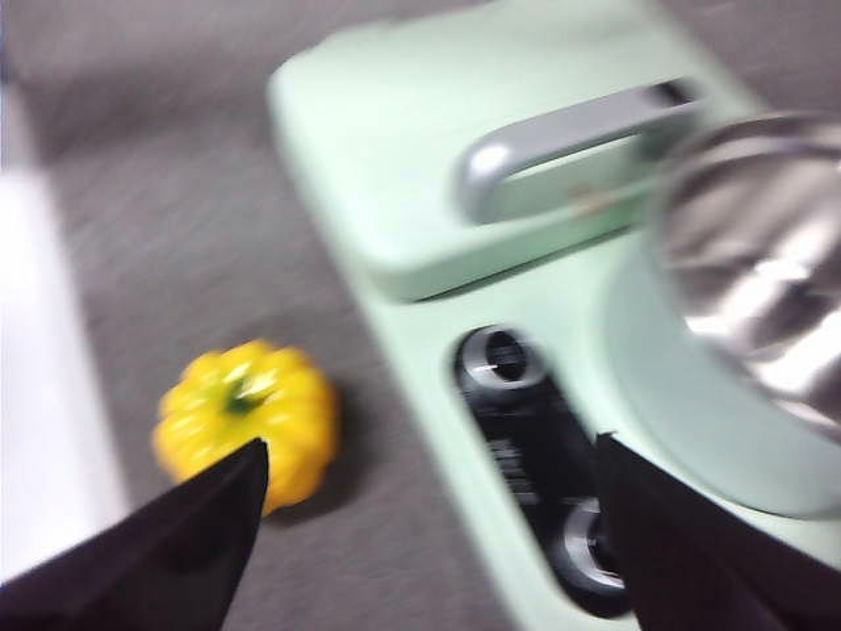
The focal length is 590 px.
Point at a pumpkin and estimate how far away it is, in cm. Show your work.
Position in the image: (247, 417)
Edge pixels: (169, 390), (335, 453)
Span in pixels = sqrt((335 - 169)^2 + (453 - 390)^2) = 178 px
Physical span ≈ 8.3 cm
Depth = focal length * physical span / span in pixels = 590 * 8.3 / 178 = 27.5 cm
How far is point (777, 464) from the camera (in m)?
0.22
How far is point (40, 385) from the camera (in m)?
0.32
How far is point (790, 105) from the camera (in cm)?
48.2
